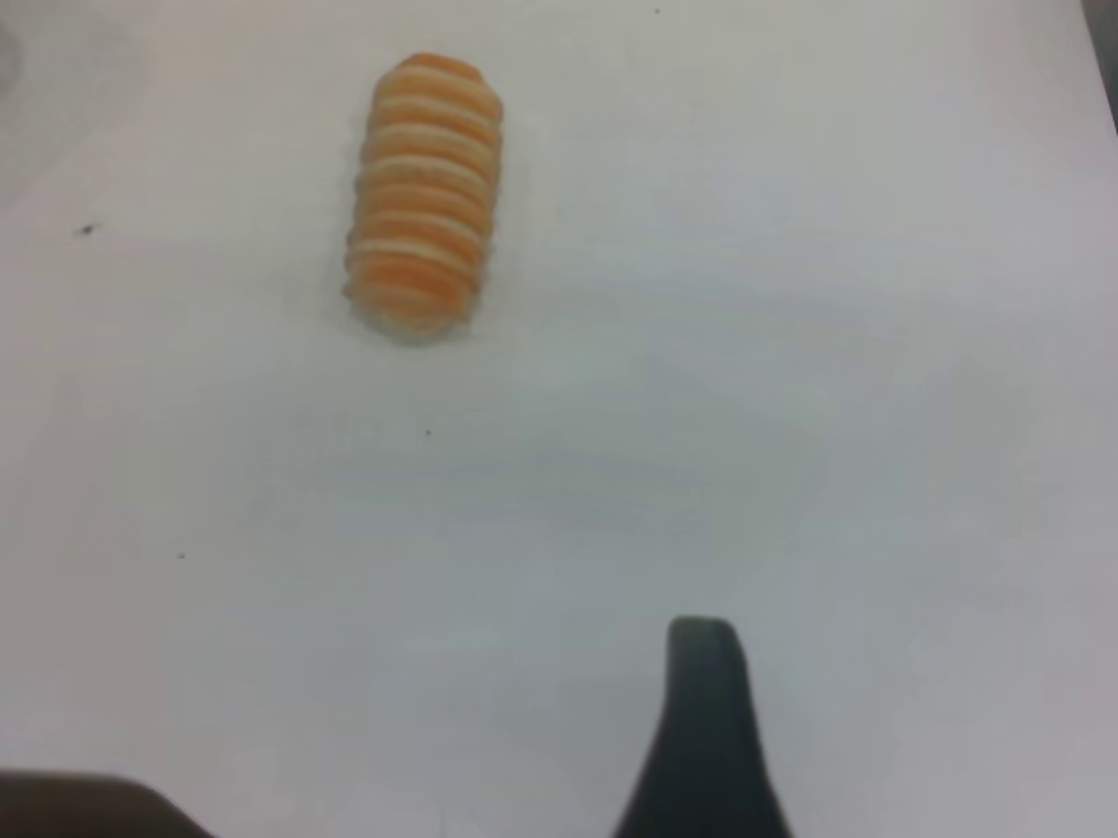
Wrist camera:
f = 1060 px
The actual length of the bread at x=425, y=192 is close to 13.9 cm.
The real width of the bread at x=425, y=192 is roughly 6.3 cm.
